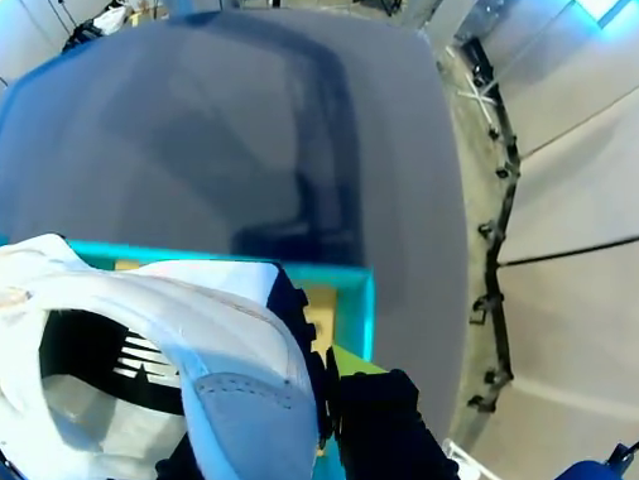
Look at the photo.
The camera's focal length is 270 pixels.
Depth to the surface at column 476, row 382, please. Report lengths in inches. Just the number. 45.6
What distance is the surface at column 462, row 120 from the camera at? Report lengths in inches. Just the number. 57.6
From where this photo was taken, how far away is the surface at column 161, row 253? Report lengths in inches. Just the number. 9.0
Determine whether the surface at column 371, row 220 is located at a distance greater than 9.6 inches from the camera. Yes.
